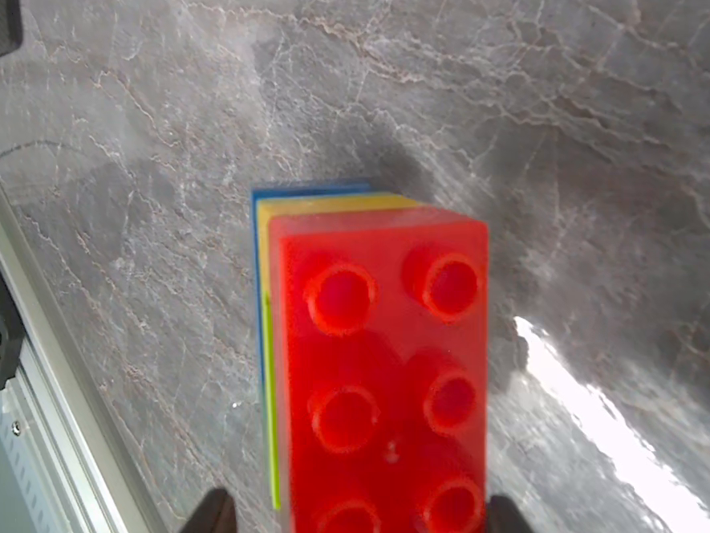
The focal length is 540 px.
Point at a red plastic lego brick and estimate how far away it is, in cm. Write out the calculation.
Position in the image: (378, 290)
Edge pixels: (281, 439), (485, 436)
Apparent span = √((485 - 281)² + (439 - 436)²) = 204 px
Physical span ≈ 3.2 cm
Distance from the camera = focal length × physical span / apparent span = 540 × 3.2 / 204 = 8.5 cm
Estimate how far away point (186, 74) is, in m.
0.21
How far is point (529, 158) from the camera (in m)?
0.13
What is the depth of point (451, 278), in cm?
8.4
